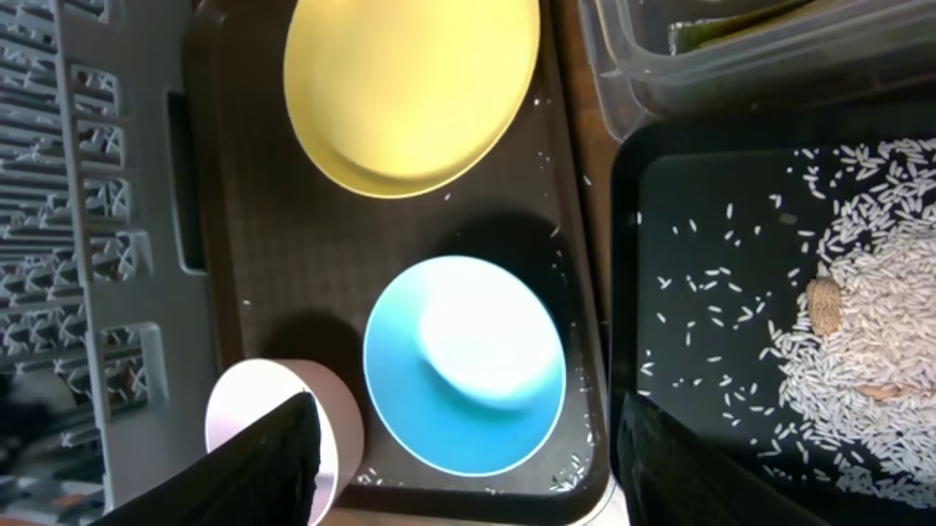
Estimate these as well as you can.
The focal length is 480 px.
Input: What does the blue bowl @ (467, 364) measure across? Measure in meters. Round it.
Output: about 0.12 m
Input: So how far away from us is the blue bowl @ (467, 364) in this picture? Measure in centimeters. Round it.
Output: about 30 cm
